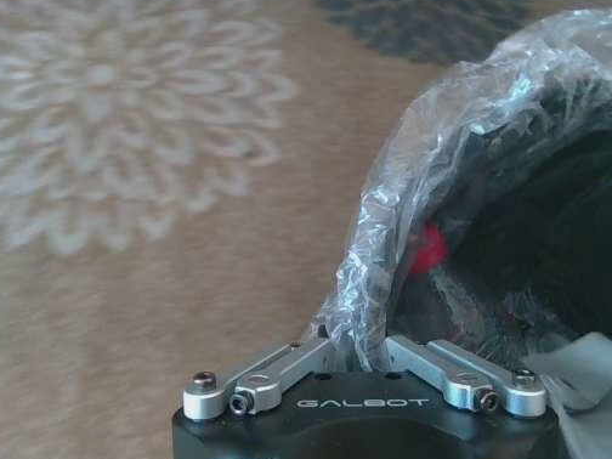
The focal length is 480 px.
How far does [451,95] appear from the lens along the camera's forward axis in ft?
0.540

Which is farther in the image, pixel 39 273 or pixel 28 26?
pixel 28 26

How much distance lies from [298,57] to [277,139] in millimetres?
129

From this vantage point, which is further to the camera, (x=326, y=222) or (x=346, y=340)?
(x=326, y=222)

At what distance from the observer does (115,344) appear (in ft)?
1.519

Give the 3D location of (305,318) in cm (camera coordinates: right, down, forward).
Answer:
(0.0, 9.2, 49.7)

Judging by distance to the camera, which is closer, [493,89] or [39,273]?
[493,89]

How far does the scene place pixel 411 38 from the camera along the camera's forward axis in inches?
26.08

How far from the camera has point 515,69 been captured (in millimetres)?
166

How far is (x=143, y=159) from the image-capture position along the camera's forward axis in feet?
1.766

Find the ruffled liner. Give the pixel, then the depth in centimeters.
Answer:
(468, 131), 15.9 centimeters

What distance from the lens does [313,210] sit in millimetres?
544

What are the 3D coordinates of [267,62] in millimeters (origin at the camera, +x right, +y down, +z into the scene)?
(-49, -214, 612)

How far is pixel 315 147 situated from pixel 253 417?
471 millimetres

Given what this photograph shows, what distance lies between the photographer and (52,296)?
0.471 m

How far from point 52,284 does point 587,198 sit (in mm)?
463

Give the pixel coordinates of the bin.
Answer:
(576, 239)

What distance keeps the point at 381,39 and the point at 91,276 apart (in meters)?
0.476

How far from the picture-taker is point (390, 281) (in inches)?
6.42
